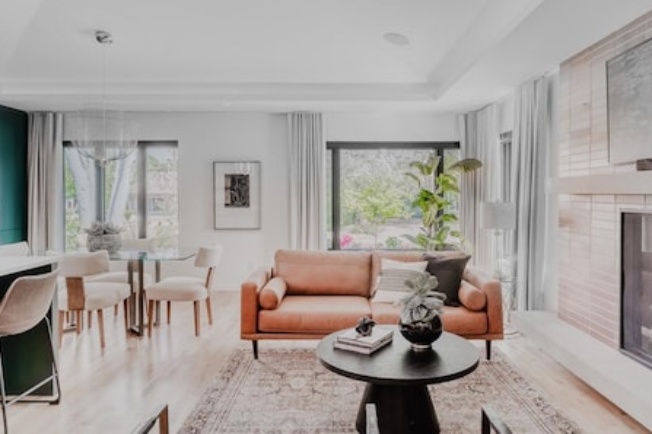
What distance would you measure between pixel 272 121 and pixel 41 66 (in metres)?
2.58

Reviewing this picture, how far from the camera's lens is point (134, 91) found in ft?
18.2

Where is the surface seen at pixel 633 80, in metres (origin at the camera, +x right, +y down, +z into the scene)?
(1.88, -0.83, 2.95)

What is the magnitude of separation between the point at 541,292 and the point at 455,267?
1.04 meters

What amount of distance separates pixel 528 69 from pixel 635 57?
1184 millimetres

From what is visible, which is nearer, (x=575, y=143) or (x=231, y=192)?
(x=575, y=143)

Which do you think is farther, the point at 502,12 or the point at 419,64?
the point at 419,64

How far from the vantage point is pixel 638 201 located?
301cm

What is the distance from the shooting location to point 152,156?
255 inches

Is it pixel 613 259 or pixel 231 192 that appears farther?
pixel 231 192

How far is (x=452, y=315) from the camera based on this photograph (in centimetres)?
357

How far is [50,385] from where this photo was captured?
10.2ft

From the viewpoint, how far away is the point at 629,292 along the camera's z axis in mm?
3154

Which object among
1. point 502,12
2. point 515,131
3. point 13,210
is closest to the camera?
point 502,12

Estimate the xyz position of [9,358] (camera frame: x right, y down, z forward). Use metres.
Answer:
(-1.96, 0.88, 3.09)

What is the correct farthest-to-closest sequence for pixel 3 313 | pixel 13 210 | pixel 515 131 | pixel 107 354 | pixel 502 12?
1. pixel 13 210
2. pixel 515 131
3. pixel 107 354
4. pixel 502 12
5. pixel 3 313

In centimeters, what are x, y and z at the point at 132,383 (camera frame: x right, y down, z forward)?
(-130, 112, 333)

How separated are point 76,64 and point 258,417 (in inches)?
161

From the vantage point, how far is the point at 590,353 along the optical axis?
318 centimetres

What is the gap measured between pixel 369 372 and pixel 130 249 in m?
3.87

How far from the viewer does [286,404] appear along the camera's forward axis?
9.76ft

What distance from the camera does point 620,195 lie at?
10.4 feet

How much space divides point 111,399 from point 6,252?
209 cm
